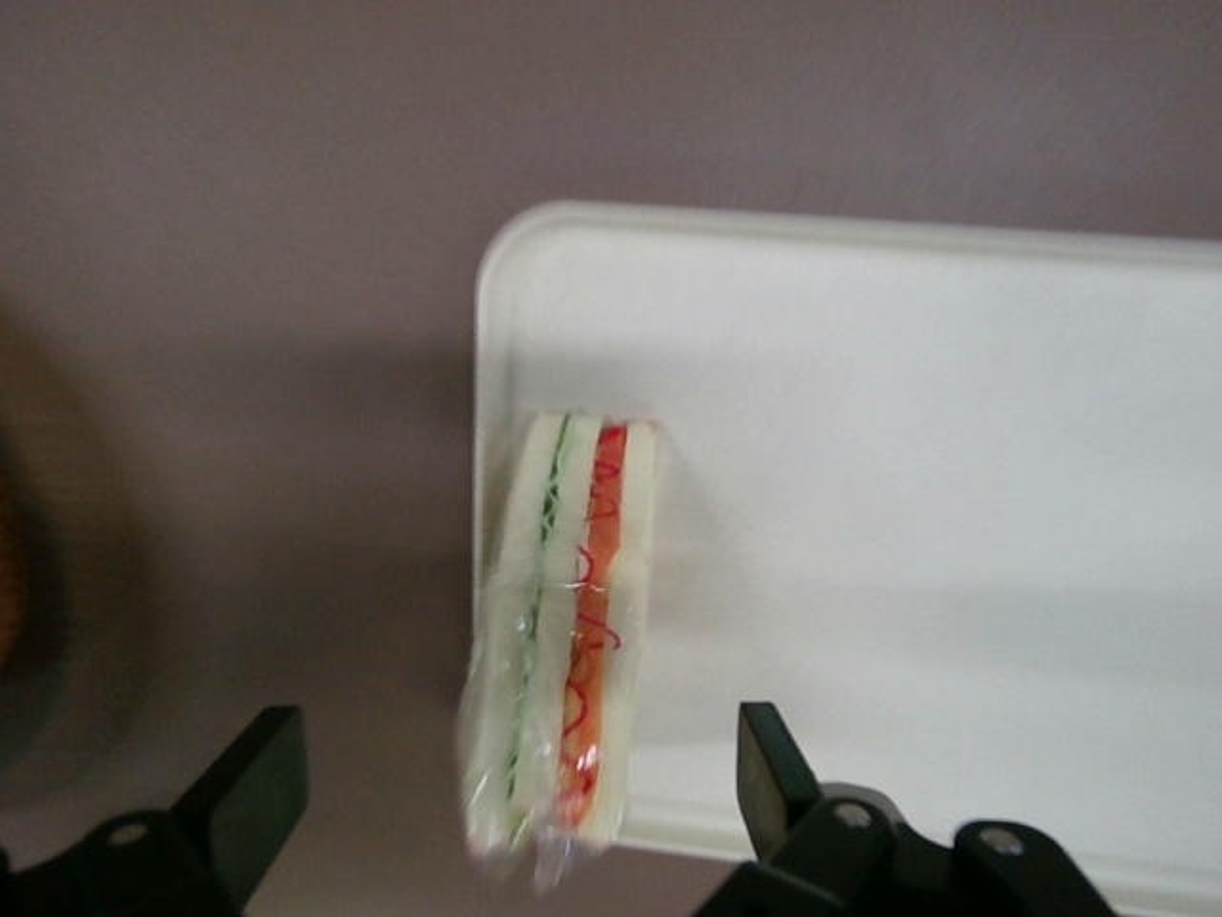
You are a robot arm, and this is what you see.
The sandwich located at x=560, y=640 and the tray located at x=915, y=499 sit about 14.7 centimeters from each other.
The distance between the lens and the sandwich is 22.7 centimeters.
A grasp on the sandwich requires a jaw opening of about 5.3 centimeters.
Taking its longest dimension, the sandwich measures about 14.7 centimeters.
From the lens, the tray is about 28.1 centimeters away.
